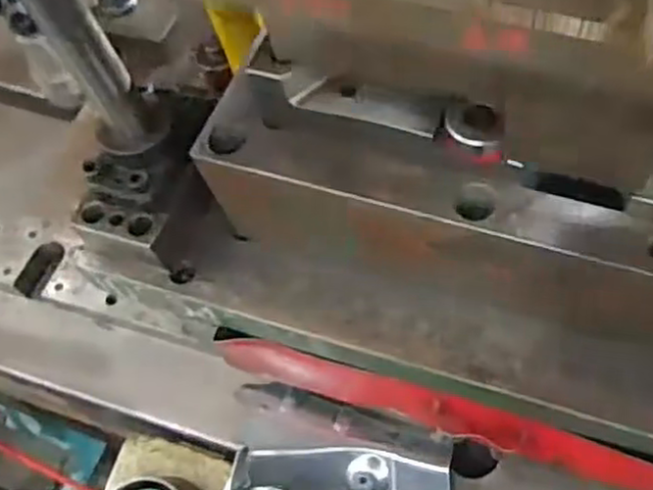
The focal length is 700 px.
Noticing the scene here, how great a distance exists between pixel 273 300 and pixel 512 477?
25.3cm

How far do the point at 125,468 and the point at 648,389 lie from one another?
47.3 centimetres

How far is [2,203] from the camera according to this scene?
0.829m

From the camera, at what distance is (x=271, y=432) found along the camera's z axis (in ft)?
1.976

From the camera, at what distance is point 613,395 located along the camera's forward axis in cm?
47.5

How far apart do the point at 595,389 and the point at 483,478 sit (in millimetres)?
157

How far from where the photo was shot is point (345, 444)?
0.596m

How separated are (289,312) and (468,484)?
22.2cm

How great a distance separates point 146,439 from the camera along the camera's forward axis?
687mm

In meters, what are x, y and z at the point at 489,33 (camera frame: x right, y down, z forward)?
(0.058, -0.073, 0.248)

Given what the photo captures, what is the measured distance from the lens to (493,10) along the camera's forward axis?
239mm

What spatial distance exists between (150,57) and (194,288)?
1.258 feet

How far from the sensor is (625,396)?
47.3cm

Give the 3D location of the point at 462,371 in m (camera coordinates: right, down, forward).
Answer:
(0.102, 0.095, 0.508)

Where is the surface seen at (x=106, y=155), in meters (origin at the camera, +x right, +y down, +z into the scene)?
(-0.157, -0.064, 0.575)

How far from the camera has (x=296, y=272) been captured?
569 millimetres

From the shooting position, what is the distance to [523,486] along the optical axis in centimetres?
56.5

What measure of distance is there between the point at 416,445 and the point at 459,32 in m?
0.418

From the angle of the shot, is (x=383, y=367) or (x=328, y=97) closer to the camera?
(x=328, y=97)
